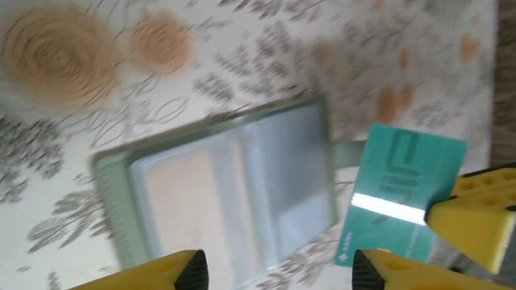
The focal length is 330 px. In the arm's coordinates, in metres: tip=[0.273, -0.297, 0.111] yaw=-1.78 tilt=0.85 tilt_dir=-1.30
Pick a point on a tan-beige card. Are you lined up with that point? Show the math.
Tan-beige card: at (174, 194)
Spot straight below the gripper: (147, 206)
Error right in the picture ≈ 0.013 m
Error up in the picture ≈ 0.004 m
Picture right, in the arm's axes = (cos(yaw), sin(yaw)) = (cos(-1.78), sin(-1.78)) = (-0.208, -0.978)
Picture up, in the arm's axes = (-sin(yaw), cos(yaw)) = (0.978, -0.208)
Move = error right × picture right + error up × picture up = 0.013 × (-0.208, -0.978) + 0.004 × (0.978, -0.208) = (0.001, -0.014) m
Target = tip + move = (0.273, -0.297) + (0.001, -0.014) = (0.274, -0.311) m
Length of the move = √(0.001² + (-0.014)²) = 0.014 m
Lined up (within 0.02 m)? 0.014 < 0.02, so yes
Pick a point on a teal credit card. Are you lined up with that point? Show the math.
Teal credit card: at (407, 191)
Spot straight below the gripper: (147, 206)
Error right in the picture ≈ 0.109 m
Error up in the picture ≈ 0.000 m
Picture right, in the arm's axes = (cos(yaw), sin(yaw)) = (cos(-1.78), sin(-1.78)) = (-0.208, -0.978)
Picture up, in the arm's axes = (-sin(yaw), cos(yaw)) = (0.978, -0.208)
Move = error right × picture right + error up × picture up = 0.109 × (-0.208, -0.978) + 0.000 × (0.978, -0.208) = (-0.023, -0.107) m
Target = tip + move = (0.273, -0.297) + (-0.023, -0.107) = (0.250, -0.404) m
Length of the move = √((-0.023)² + (-0.107)²) = 0.109 m
Lined up (within 0.02 m)? 0.109 ≥ 0.02, so no
